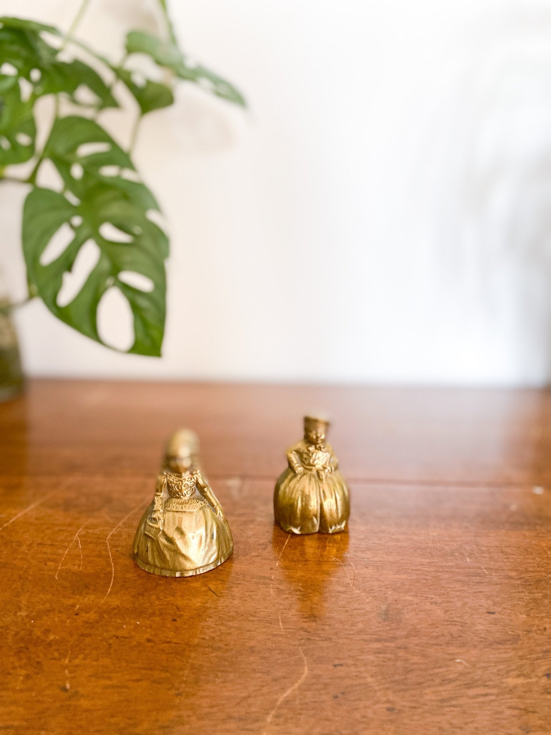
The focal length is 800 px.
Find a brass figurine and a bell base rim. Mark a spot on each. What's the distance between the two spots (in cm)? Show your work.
Brass figurine: at (183, 517), depth ≈ 39.9 cm
Bell base rim: at (185, 572), depth ≈ 40.3 cm
Gap in the image plane ≈ 2.8 cm
Depth gap = 40.3 - 39.9 = 0.4 cm
Straight-line distance = sqrt(gap in the image plane^2 + depth gap^2) = sqrt(2.8^2 + 0.4^2) = 2.8 cm
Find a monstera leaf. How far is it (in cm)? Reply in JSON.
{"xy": [91, 226], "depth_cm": 48.5}
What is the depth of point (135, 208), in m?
0.488
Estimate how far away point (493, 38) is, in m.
0.613
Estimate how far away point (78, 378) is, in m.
0.717
